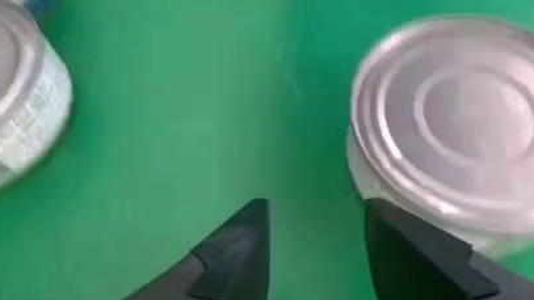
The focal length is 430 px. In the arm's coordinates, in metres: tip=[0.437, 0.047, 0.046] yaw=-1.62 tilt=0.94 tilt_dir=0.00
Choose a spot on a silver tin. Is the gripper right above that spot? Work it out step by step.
Silver tin: at (486, 130)
Going straight down, the gripper lands at: (319, 270)
Offset right in the picture ≈ 0.052 m
Offset up in the picture ≈ 0.031 m
Picture right, in the arm's axes = (cos(yaw), sin(yaw)) = (cos(-1.62), sin(-1.62)) = (-0.049, -0.999)
Picture up, in the arm's axes = (-sin(yaw), cos(yaw)) = (0.999, -0.049)
Move = offset right * picture right + offset up * picture up = 0.052 * (-0.049, -0.999) + 0.031 * (0.999, -0.049) = (0.028, -0.053) m
New position = tip + move = (0.437, 0.047) + (0.028, -0.053) = (0.465, -0.006) m
Distance to move = sqrt(0.028^2 + (-0.053)^2) = 0.060 m
Lined up (within 0.02 m)? 0.060 >= 0.02, so no
